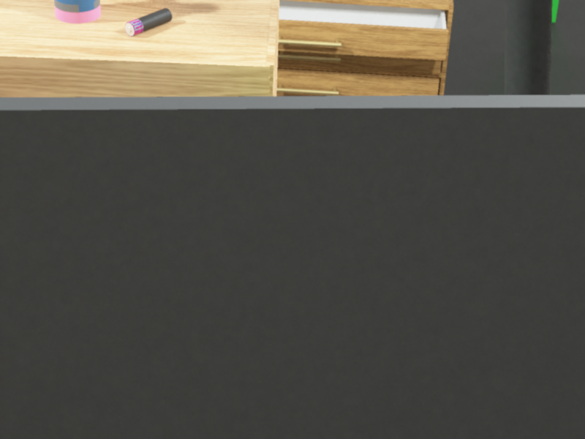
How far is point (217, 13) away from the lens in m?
1.597

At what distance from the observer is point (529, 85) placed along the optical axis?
1371mm

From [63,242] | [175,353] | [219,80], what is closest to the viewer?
[63,242]

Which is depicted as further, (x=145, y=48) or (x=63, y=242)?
(x=145, y=48)

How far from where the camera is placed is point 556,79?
143.11 inches

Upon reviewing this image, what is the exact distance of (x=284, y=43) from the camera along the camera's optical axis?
111.09 inches

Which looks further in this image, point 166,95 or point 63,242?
point 166,95

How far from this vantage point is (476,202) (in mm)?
958

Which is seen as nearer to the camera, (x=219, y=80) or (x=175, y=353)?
(x=175, y=353)

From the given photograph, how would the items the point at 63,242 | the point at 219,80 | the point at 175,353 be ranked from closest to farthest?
the point at 63,242 → the point at 175,353 → the point at 219,80

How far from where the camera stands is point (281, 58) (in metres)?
2.959

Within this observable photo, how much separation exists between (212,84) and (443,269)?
0.576 metres

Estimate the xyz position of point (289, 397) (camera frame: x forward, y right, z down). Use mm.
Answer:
(1051, -3, 153)

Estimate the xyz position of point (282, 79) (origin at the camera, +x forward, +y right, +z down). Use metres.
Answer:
(3.028, -0.024, -0.346)

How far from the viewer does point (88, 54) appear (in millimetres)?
1479

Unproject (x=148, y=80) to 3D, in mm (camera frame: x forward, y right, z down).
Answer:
(1481, -174, -168)

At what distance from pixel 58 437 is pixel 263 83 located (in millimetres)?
577

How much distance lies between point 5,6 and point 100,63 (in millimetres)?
208

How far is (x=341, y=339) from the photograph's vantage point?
3.351 feet

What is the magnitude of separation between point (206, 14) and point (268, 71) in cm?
17.2

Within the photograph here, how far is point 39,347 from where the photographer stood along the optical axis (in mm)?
1001

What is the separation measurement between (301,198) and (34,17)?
29.38 inches

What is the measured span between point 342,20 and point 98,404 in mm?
2083
